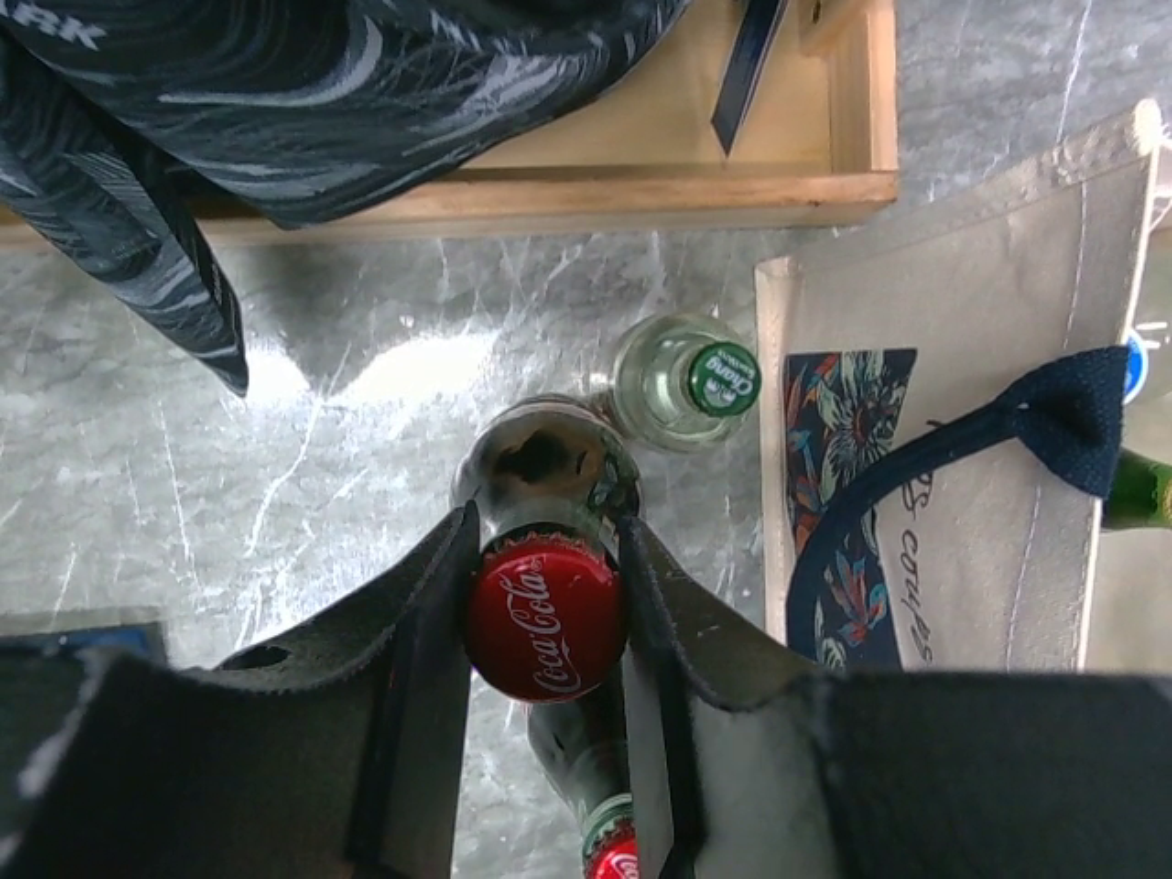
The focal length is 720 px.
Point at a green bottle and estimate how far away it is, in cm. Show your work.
Position in the image: (1141, 489)
Edge pixels: (1137, 455), (1137, 528)
Size in pixels = 528 - 455 = 73 px
Real size ≈ 3.0 cm
Depth = focal length * real size / size in pixels = 720 * 3.0 / 73 = 29.6 cm
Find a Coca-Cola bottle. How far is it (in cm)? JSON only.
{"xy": [526, 640], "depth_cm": 8.4}
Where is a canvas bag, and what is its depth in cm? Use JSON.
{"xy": [898, 325], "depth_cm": 28.7}
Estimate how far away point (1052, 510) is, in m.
0.19
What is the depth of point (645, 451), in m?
0.43
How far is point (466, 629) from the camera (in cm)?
8.6
